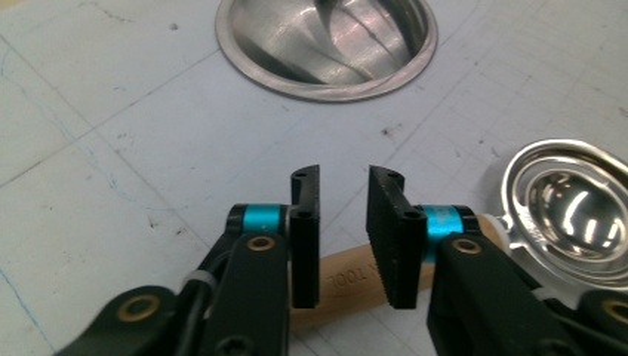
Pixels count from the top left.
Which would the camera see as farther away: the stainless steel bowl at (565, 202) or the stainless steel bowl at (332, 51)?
the stainless steel bowl at (332, 51)
